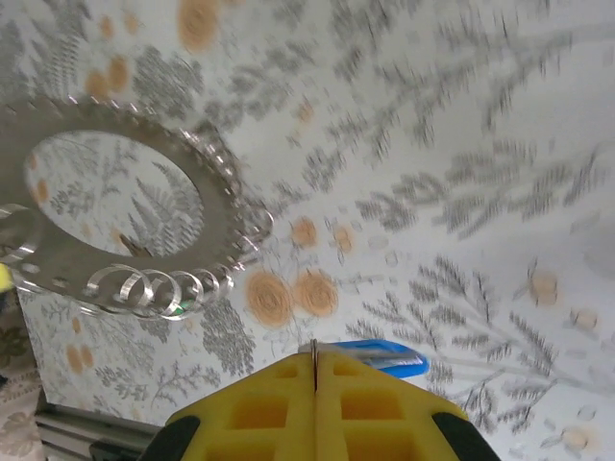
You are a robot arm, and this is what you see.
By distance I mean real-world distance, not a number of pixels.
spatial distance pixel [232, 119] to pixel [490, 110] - 15.7 cm.
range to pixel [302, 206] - 22.6 cm.
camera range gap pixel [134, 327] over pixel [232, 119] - 12.0 cm.
